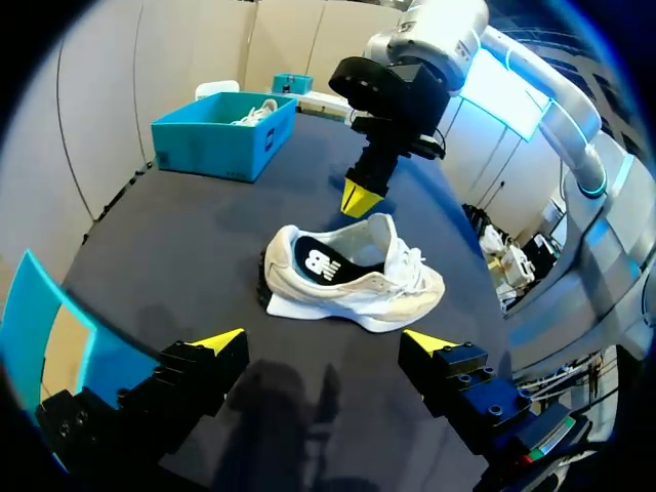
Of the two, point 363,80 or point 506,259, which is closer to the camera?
point 363,80

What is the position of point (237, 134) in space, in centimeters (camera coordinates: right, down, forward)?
(-17.8, -23.5, 36.7)

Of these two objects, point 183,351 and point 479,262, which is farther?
point 479,262

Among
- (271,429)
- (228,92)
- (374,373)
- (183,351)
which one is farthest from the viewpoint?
(228,92)

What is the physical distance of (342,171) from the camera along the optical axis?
22.78 inches

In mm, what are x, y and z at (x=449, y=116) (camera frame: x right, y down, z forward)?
(1210, -1319, 1557)

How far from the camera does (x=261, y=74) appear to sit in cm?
185.2

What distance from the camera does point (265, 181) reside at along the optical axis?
47.5cm

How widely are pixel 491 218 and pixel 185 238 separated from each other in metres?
2.92

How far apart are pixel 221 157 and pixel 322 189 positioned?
0.25 metres

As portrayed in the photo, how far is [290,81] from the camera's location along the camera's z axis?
1.37 metres

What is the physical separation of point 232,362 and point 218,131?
445 millimetres

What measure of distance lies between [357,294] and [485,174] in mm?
2463

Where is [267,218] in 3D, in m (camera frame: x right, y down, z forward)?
(-0.111, -0.062, 0.400)

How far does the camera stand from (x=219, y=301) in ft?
0.91

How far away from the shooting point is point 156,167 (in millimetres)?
436

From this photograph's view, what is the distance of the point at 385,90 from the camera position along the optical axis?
0.440 ft

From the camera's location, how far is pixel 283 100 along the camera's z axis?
598 millimetres

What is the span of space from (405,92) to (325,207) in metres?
0.33

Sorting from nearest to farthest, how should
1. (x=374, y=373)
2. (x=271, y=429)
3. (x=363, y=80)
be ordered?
(x=363, y=80) → (x=271, y=429) → (x=374, y=373)

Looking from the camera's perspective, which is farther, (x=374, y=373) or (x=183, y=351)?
(x=374, y=373)

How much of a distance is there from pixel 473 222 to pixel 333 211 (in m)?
2.25

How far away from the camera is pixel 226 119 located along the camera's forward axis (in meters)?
0.65
